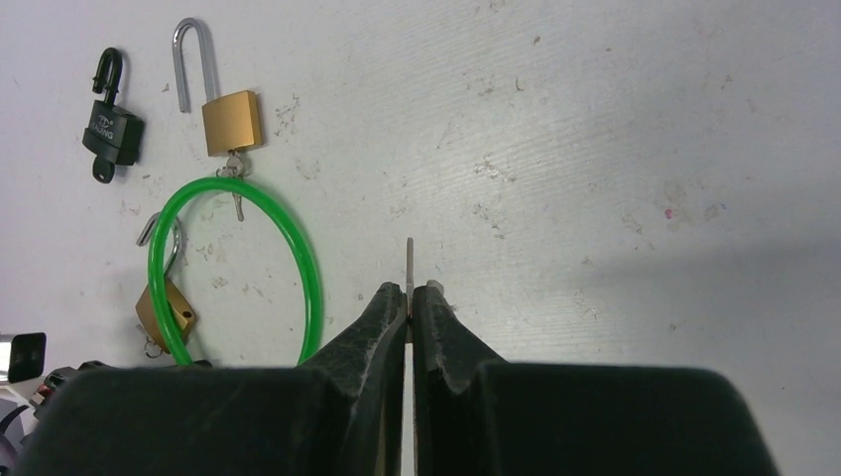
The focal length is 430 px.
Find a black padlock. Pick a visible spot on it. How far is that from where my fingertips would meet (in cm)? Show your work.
Where the fingertips would meet: at (408, 290), depth ~ 14.9 cm
Black padlock: at (115, 126), depth ~ 41.2 cm
Forward = object depth - fingertip depth = 41.2 - 14.9 = 26.3 cm
Right of the fingertips ~ -29.0 cm
Down from the fingertips ~ -12.6 cm
Straight-line distance = sqrt(forward**2 + right**2 + down**2) = sqrt(26.3**2 + (-29.0)**2 + (-12.6)**2) = 41.1 cm
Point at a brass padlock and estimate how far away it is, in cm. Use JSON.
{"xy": [229, 111], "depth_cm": 36.0}
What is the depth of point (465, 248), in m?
0.299
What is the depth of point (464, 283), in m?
0.303
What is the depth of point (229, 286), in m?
0.403
